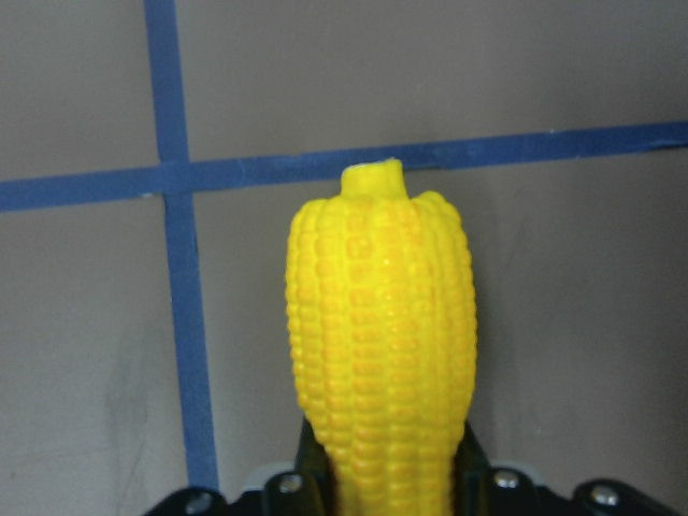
Point (x=562, y=29) appears at a camera distance of 0.175 meters.
Looking through the camera, point (x=369, y=421) is about 0.125 meters away.
The z-distance from the camera to point (x=522, y=108) is 0.175 meters.
Point (x=20, y=89) sits 0.165 meters from the camera.
From the viewpoint of this photo, point (x=141, y=435) is 0.169 meters away.
